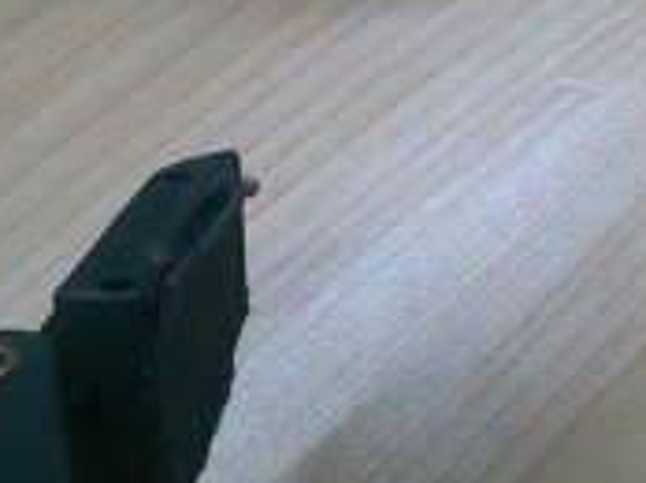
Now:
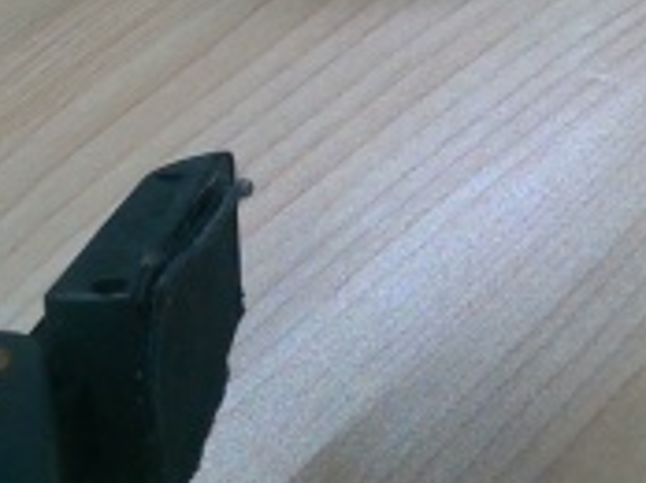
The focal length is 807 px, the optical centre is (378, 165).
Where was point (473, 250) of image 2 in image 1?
[444, 260]
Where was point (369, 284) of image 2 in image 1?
[338, 295]
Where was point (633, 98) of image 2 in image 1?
[607, 105]
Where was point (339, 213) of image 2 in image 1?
[309, 223]
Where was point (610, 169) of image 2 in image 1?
[584, 176]
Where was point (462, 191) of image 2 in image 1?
[434, 200]
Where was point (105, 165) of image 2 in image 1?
[73, 174]
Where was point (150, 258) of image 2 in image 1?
on the gripper
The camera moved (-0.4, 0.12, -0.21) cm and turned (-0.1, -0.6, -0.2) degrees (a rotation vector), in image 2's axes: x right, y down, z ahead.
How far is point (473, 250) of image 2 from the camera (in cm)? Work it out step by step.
Match in image 1: (444, 260)
Lens distortion: small
Without the rotation = (444, 260) rotated by (0.1, 0.6, 0.2) degrees = (452, 259)
Shift in x = 452 - 473 = -21 px
Pixels from centre = 452 - 378 = 74 px
Depth = (focal length * move right - pixels from centre * move ahead) / shift = (807 * (-0.4) - 74 * (-0.21)) / (-21) = (-322.8 - (-15.54)) / (-21) = -307.26 / (-21) = 14.6 cm
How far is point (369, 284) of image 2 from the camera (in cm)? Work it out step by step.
Match in image 1: (338, 295)
Lens distortion: small
Without the rotation = (338, 295) rotated by (0.1, 0.6, 0.2) degrees = (346, 293)
Shift in x = 346 - 369 = -23 px
Pixels from centre = 346 - 378 = -32 px
Depth = (focal length * move right - pixels from centre * move ahead) / shift = (807 * (-0.4) - (-32) * (-0.21)) / (-23) = (-322.8 - 6.72) / (-23) = -329.52 / (-23) = 14.3 cm
